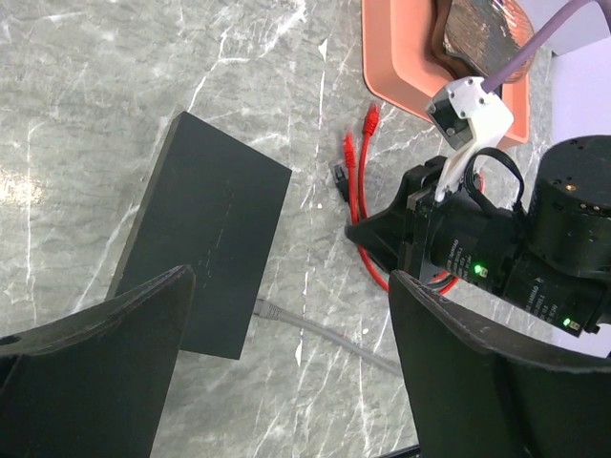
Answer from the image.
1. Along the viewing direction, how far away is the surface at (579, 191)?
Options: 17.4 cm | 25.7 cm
17.4 cm
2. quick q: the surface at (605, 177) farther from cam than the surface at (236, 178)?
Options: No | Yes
No
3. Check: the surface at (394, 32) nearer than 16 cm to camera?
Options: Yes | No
No
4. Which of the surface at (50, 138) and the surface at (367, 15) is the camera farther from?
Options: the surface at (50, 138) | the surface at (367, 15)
the surface at (367, 15)
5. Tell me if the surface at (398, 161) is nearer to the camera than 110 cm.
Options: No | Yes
Yes
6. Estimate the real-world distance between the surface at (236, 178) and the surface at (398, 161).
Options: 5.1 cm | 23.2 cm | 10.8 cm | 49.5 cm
23.2 cm
